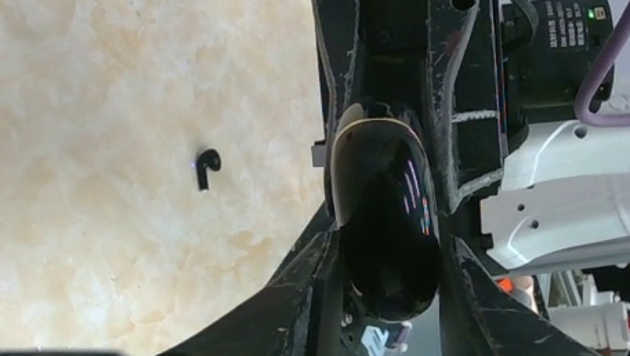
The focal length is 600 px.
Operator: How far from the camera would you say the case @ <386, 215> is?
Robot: Approx. 5.1 inches
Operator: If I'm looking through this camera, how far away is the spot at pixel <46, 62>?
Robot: Approx. 14.2 inches
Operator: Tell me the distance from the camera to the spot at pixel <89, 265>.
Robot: Approx. 14.0 inches
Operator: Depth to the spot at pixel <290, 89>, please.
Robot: Approx. 22.4 inches
